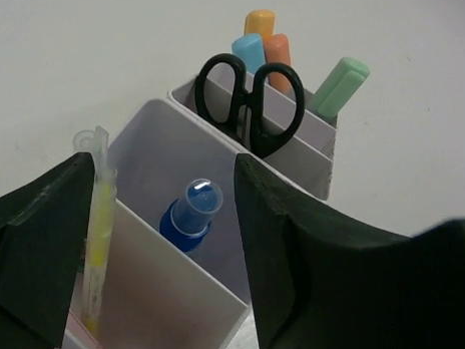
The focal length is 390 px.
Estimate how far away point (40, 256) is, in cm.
9.6
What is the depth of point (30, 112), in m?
0.326
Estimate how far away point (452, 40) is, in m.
0.563
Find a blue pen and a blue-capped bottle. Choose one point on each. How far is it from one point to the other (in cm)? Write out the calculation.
Blue pen: at (247, 47), depth ≈ 27.7 cm
Blue-capped bottle: at (186, 221), depth ≈ 17.5 cm
Offset in the image plane ≈ 10.6 cm
Depth offset = 27.7 − 17.5 = 10.2 cm
Straight-line distance = √(offset in the image plane² + depth offset²) = √(10.6² + 10.2²) = 14.7 cm
